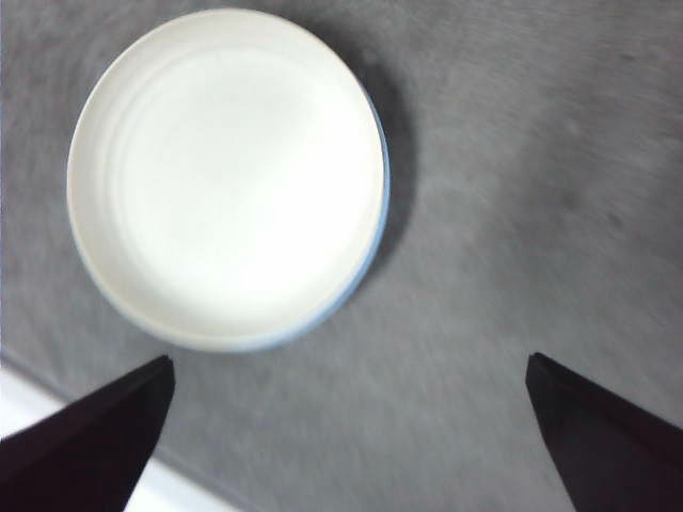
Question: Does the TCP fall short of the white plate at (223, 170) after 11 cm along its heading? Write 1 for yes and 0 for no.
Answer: 1

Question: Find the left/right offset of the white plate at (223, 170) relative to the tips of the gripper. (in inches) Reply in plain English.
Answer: The left-right offset of the white plate at (223, 170) with respect to the end effector is 3.3 in left.

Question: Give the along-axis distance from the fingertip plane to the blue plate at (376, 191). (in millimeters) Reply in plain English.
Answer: Along the gripper's pointing direction, the blue plate at (376, 191) lies ahead of the fingertips by 160 mm.

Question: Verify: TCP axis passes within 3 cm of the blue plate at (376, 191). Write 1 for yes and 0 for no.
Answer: 1

